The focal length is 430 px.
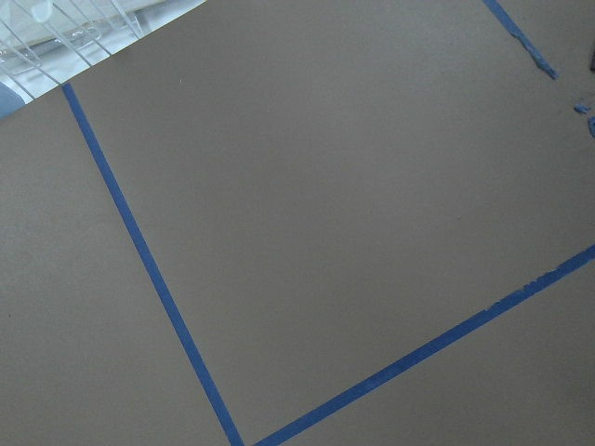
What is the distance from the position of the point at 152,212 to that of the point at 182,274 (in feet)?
0.221

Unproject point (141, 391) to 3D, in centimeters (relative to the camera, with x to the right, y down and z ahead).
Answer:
(-13.6, 14.5, 37.7)

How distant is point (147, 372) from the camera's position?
380mm

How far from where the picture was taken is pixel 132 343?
386mm

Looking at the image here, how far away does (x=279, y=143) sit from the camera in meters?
0.409

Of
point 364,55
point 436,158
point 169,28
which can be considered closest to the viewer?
point 436,158

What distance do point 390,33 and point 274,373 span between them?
0.335 meters

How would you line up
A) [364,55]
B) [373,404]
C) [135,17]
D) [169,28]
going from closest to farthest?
[373,404] → [364,55] → [169,28] → [135,17]

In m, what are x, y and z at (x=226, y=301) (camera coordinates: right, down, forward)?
(-0.064, 0.068, 0.385)

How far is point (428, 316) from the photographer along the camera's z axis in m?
0.365

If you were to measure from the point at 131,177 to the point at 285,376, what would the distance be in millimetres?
236

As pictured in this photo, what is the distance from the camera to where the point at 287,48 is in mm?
428

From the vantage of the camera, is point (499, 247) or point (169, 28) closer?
point (499, 247)

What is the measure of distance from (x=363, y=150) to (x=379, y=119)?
0.034 metres

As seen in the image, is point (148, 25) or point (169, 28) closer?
point (169, 28)

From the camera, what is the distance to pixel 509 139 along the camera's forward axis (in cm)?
38.7

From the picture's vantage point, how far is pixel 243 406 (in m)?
0.366

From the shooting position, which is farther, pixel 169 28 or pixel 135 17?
pixel 135 17

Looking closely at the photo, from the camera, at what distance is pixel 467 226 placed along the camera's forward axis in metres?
0.376

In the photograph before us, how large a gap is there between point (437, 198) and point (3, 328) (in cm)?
41.6

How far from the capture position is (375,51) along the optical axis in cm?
41.8

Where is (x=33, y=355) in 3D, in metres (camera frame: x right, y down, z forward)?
(-0.242, 0.119, 0.393)

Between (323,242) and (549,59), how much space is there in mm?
270
